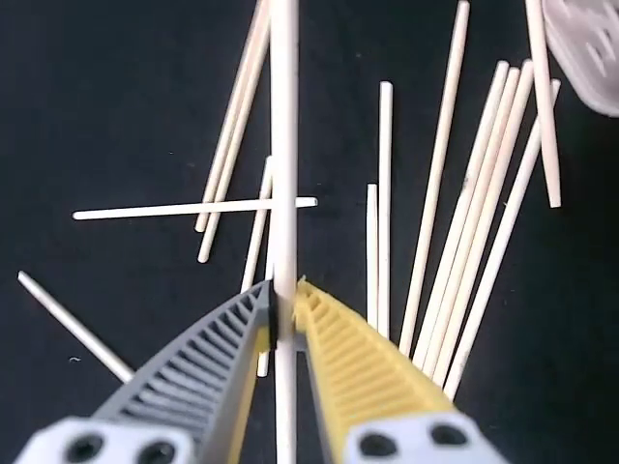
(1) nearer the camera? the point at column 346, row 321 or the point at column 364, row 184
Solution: The point at column 346, row 321
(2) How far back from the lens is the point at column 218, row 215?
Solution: Approx. 270 millimeters
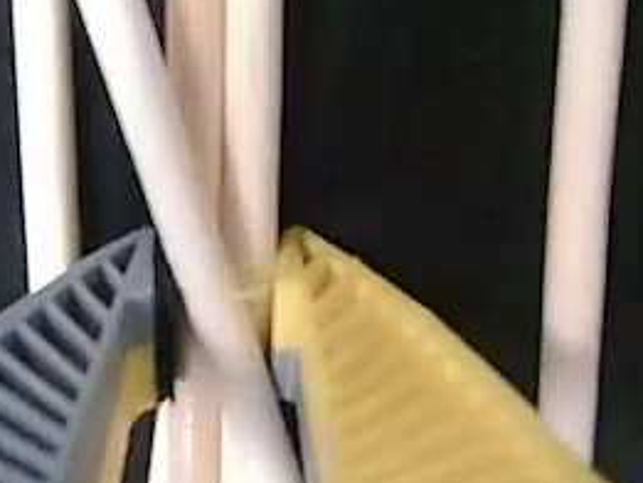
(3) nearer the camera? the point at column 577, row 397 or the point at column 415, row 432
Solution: The point at column 415, row 432
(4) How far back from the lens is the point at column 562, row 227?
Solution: Approx. 140 millimeters
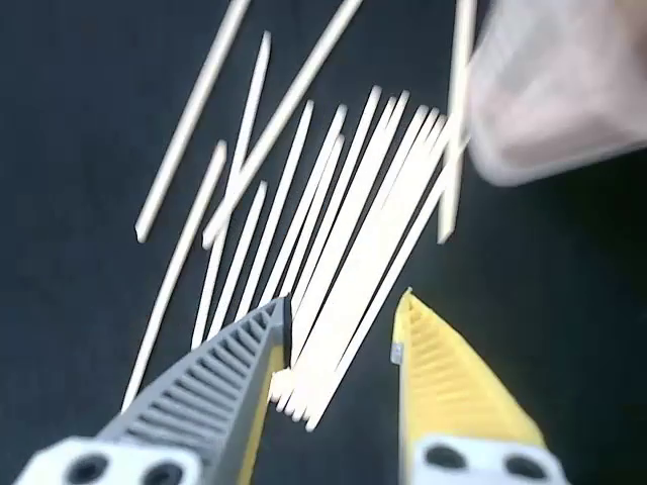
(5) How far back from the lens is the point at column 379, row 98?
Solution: Approx. 267 millimeters
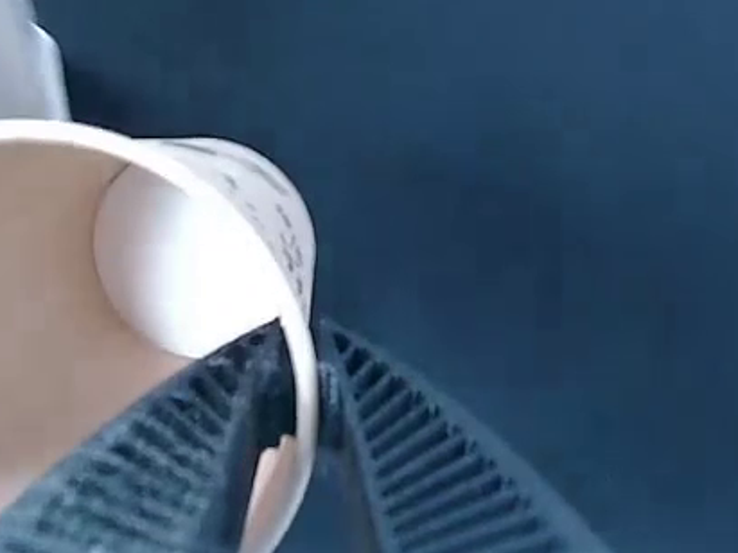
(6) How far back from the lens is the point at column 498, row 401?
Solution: Approx. 352 millimeters
